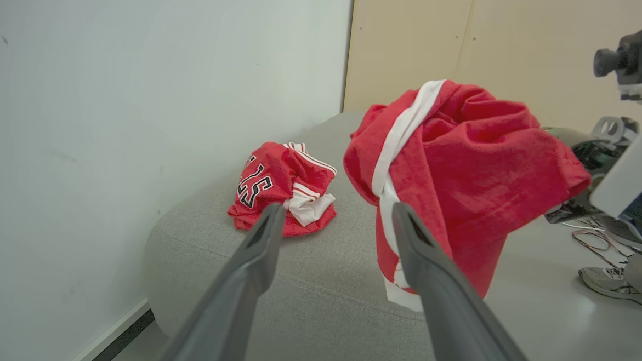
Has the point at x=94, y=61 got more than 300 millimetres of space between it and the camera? yes
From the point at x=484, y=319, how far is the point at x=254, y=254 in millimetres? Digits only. 63
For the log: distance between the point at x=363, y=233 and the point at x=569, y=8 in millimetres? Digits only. 1405
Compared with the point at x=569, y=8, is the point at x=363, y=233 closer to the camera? yes
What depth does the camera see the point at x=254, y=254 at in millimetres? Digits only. 81
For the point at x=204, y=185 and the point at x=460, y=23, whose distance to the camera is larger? point at x=460, y=23
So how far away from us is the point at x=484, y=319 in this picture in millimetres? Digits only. 58
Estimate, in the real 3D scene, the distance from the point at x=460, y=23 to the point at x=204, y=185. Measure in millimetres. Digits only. 1294
